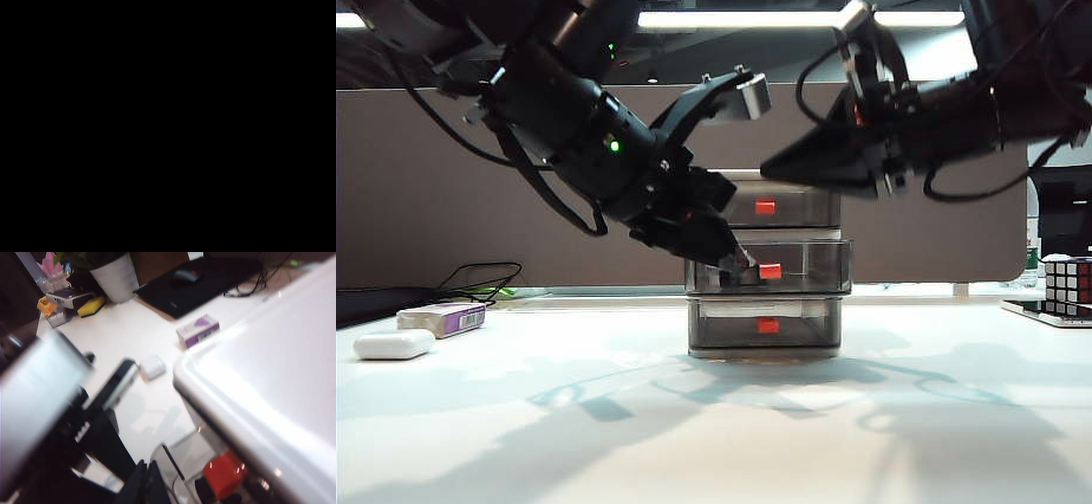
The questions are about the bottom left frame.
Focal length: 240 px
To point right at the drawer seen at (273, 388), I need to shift 55 millimeters to the right and 20 millimeters up.
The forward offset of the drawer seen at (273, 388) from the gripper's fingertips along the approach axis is 30 millimeters.
